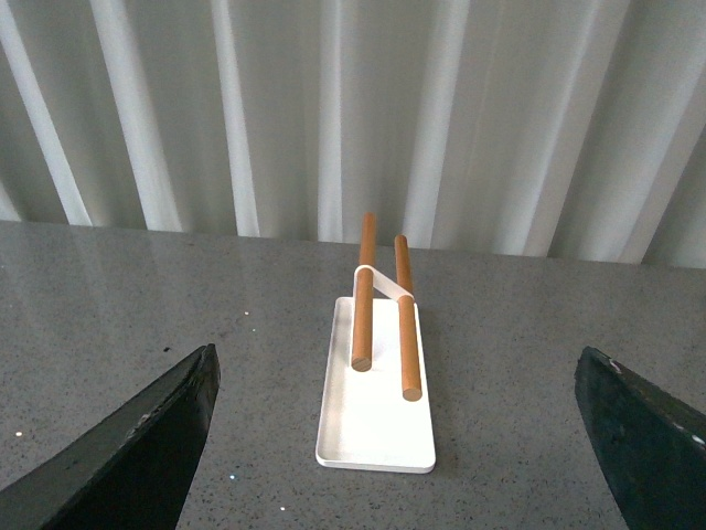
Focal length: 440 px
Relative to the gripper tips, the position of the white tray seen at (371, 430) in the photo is lower.
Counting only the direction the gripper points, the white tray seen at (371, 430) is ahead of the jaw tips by 21.1 centimetres.
